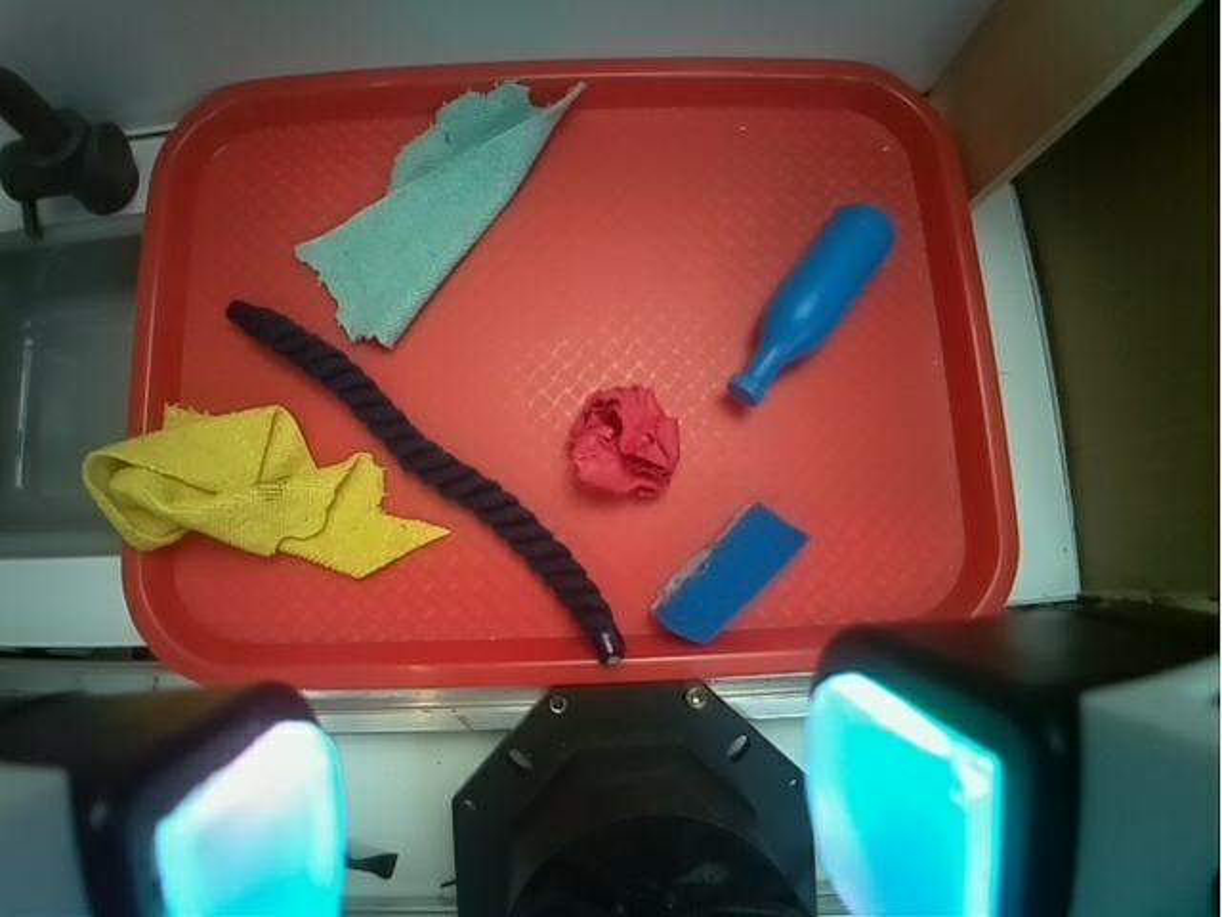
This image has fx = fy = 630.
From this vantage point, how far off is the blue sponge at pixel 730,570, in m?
The camera is 0.265 m from the blue sponge at pixel 730,570.

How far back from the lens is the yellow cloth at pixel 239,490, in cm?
It's about 26.3 cm away.

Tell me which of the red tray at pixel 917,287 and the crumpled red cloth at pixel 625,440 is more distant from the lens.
My answer is the red tray.

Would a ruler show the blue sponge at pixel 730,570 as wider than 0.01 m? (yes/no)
yes

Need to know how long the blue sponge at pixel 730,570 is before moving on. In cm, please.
I'd say 6.7 cm.

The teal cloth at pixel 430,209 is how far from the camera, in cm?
29.7 cm from the camera.

